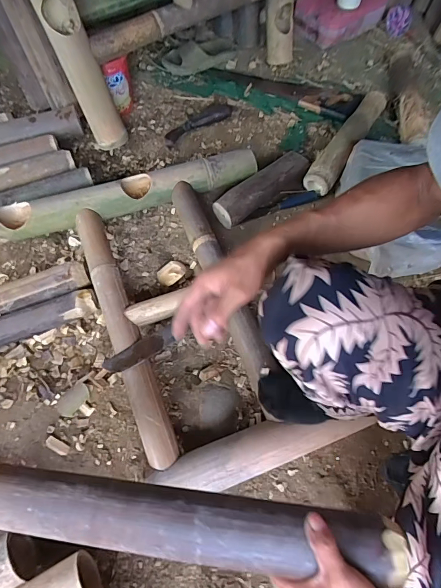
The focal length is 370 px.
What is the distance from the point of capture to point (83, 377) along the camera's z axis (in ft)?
2.464

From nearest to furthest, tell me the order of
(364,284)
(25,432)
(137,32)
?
(364,284), (25,432), (137,32)

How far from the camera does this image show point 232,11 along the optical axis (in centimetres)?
104.0

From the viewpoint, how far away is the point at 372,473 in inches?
27.16

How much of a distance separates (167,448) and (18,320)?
0.388 m

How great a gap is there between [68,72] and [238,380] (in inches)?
31.14

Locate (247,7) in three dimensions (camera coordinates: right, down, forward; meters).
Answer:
(0.074, -0.799, 1.045)

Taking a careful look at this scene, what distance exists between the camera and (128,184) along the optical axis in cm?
87.8

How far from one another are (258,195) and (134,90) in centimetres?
54.9

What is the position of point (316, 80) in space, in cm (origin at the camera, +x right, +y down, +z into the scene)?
(29.9, -66.3, 115.8)

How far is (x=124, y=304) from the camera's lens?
2.436 ft

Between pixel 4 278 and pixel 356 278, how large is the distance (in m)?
0.796

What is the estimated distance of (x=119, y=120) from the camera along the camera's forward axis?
955mm

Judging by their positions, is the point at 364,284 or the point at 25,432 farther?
the point at 25,432

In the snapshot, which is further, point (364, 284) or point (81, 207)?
point (81, 207)

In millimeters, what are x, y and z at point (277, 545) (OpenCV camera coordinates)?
(61, 268, 393)

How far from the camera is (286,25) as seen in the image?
1128 millimetres

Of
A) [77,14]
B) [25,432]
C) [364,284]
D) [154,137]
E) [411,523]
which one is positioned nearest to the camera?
[364,284]

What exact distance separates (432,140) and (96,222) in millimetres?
675

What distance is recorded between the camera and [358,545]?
1.252 ft

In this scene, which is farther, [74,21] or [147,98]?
[147,98]

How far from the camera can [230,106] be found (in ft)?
3.517

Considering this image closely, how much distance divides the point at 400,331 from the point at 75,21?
889mm
